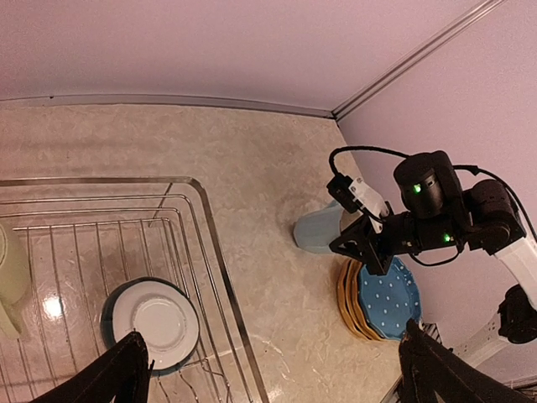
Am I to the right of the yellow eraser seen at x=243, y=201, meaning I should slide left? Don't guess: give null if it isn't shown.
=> null
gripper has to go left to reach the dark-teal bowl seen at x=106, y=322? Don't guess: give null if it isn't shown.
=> Yes.
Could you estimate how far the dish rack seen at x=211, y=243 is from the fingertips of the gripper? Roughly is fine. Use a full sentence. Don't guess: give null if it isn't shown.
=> The gap between the jaw tips and the dish rack seen at x=211, y=243 is about 35 centimeters.
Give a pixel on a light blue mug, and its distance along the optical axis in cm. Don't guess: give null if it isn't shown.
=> x=317, y=231, 49 centimeters
